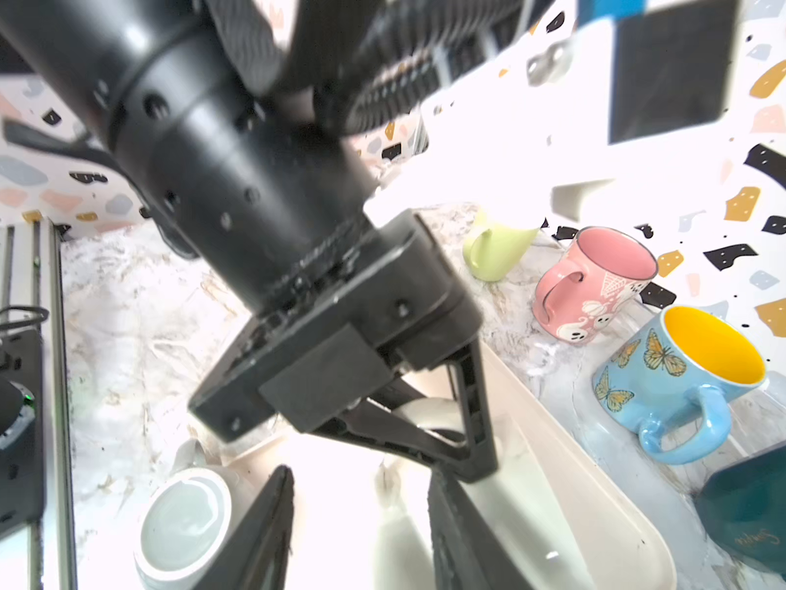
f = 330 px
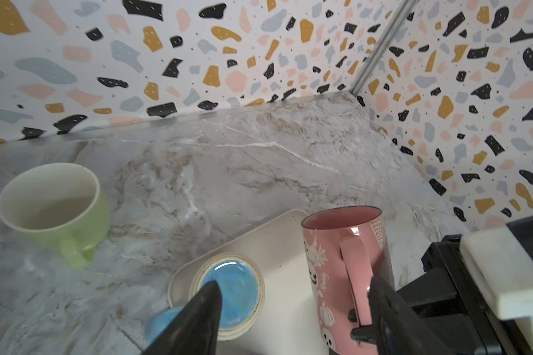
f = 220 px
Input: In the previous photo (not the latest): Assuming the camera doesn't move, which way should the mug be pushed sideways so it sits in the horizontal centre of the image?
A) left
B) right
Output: A
